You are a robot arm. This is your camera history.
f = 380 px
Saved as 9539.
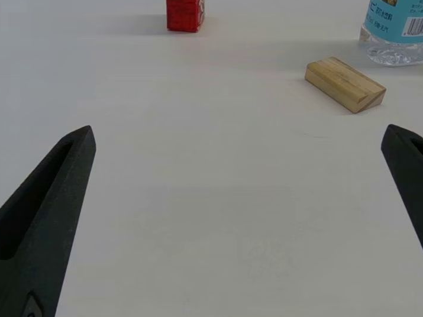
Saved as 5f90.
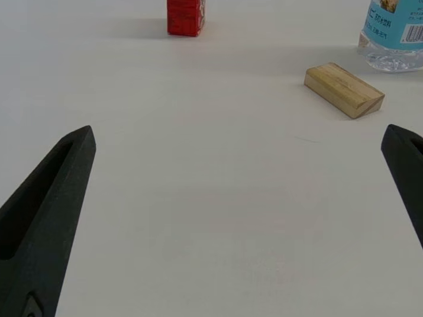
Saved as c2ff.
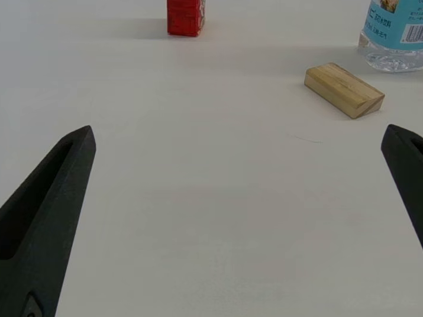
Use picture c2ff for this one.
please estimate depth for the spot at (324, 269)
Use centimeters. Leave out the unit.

19.7

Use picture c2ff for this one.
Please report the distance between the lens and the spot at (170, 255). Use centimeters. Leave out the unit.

20.3

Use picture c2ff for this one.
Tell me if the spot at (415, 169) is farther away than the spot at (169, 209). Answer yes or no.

no

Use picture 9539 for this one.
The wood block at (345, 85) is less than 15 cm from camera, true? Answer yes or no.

no

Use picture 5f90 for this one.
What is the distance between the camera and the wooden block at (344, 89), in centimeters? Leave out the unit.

30.4

